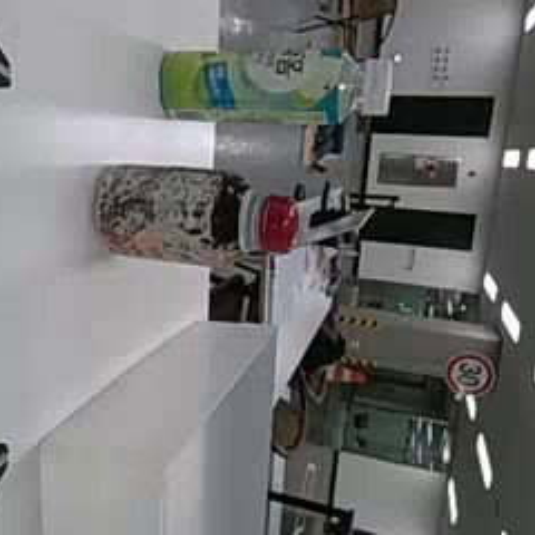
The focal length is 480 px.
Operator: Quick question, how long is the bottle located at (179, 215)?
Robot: about 13.2 cm
